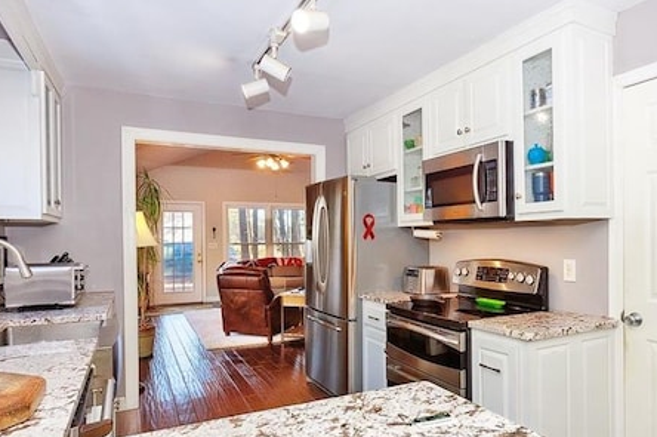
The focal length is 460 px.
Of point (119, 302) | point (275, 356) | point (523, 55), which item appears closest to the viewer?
point (523, 55)

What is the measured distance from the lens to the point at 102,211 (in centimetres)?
358

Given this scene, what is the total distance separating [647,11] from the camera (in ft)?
6.69

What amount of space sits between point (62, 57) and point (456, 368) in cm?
289

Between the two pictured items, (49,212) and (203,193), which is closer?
(49,212)

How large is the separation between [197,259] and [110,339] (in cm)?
658

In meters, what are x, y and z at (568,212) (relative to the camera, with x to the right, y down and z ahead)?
(1.11, -0.03, 2.02)

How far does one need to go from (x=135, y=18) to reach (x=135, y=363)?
2326mm

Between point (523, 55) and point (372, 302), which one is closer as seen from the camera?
point (523, 55)

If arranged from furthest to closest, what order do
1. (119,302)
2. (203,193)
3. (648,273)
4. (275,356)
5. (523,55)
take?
1. (203,193)
2. (275,356)
3. (119,302)
4. (523,55)
5. (648,273)

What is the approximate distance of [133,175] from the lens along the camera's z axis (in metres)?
3.67

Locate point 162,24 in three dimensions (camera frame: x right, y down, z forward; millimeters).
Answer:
(-821, -968, 2552)

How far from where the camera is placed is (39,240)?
3.44m

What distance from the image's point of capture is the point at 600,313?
212cm

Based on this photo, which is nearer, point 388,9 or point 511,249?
point 388,9

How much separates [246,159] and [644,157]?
7074 mm

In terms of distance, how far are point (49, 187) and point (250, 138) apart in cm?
148

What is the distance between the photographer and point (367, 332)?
10.6 feet

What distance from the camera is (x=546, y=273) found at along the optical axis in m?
2.44

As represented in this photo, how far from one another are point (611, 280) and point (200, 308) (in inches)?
294

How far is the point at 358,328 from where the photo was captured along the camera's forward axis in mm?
3308

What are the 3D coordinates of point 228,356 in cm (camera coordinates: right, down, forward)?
(-105, 149, 502)

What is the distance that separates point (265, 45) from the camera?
8.92ft
